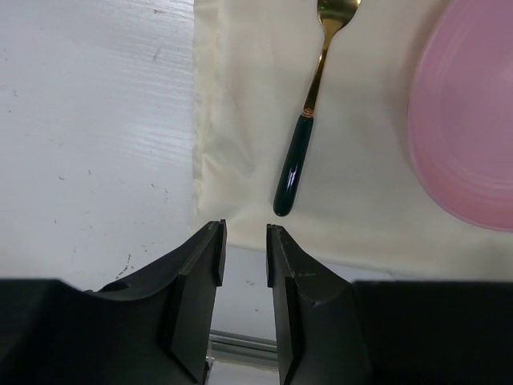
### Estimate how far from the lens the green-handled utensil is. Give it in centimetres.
Maybe 18.3 cm.

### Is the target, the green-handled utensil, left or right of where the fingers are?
Pretty sure it's right.

